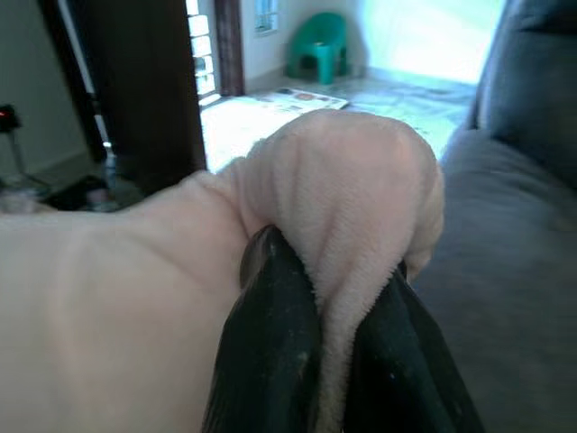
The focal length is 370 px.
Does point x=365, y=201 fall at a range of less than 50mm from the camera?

no

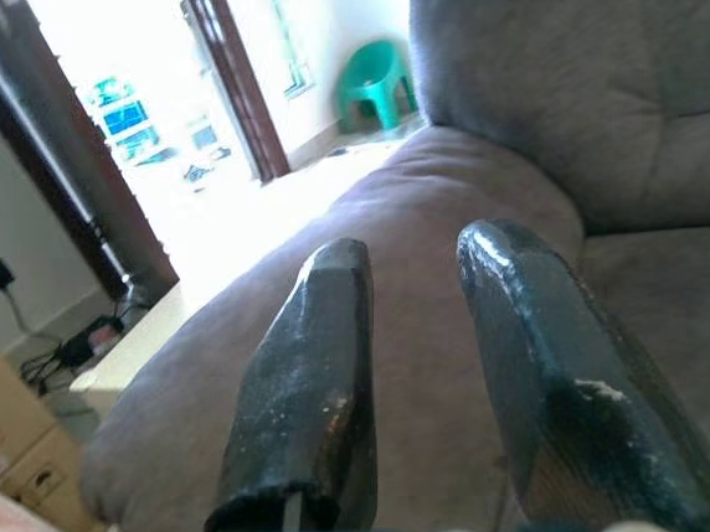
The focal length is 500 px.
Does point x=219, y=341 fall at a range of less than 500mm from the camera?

yes

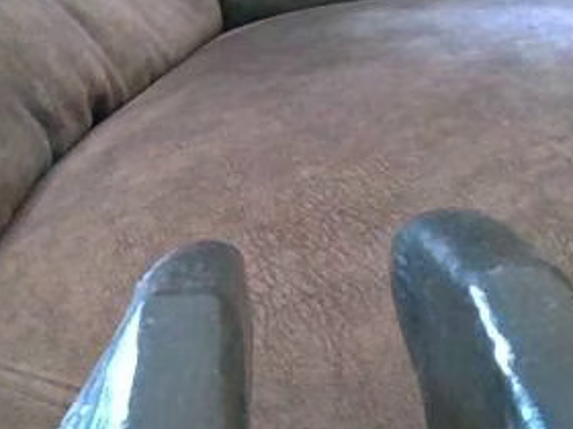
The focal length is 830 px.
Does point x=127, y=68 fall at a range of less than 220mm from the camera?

no

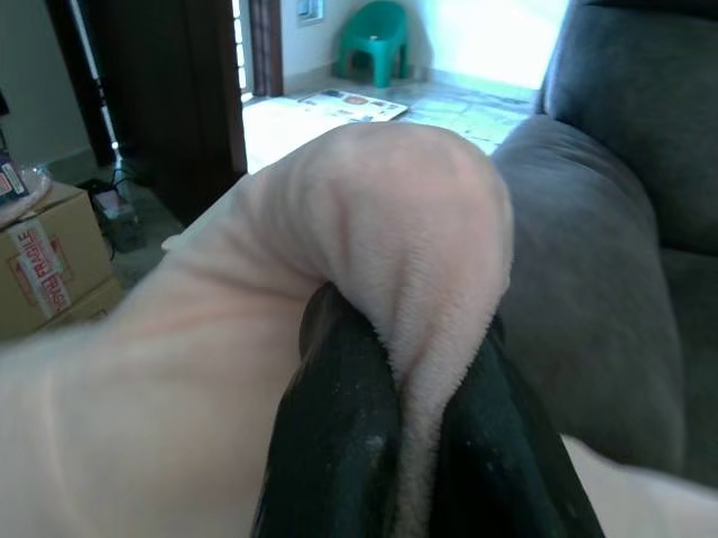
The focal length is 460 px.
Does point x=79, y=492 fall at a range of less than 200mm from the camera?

yes

